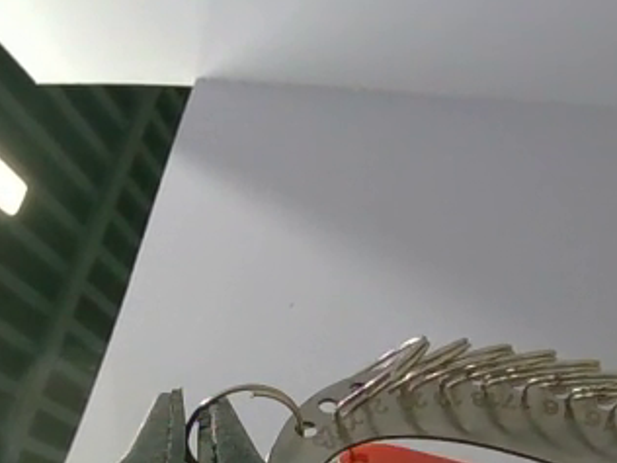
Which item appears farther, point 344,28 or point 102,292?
point 102,292

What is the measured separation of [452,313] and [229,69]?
41.2cm

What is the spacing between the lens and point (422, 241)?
874 mm

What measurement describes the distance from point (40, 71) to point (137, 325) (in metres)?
0.422

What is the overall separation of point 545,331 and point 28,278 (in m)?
1.896

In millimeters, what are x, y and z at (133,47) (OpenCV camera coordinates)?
(-221, -230, 983)

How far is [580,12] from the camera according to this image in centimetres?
77.1

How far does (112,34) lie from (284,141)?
25.2 centimetres

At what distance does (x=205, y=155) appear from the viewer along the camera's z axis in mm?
987

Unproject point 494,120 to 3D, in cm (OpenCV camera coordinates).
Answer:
(20.4, -12.0, 91.1)

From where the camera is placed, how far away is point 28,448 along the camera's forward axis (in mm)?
2443

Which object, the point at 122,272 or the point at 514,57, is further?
the point at 122,272

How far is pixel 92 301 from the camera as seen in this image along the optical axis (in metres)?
2.652

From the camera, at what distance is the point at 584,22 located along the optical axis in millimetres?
780

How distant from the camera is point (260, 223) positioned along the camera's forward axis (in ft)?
3.055

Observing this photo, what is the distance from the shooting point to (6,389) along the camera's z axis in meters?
2.309

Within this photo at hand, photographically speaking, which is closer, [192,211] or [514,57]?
[514,57]

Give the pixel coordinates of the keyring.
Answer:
[582, 409]
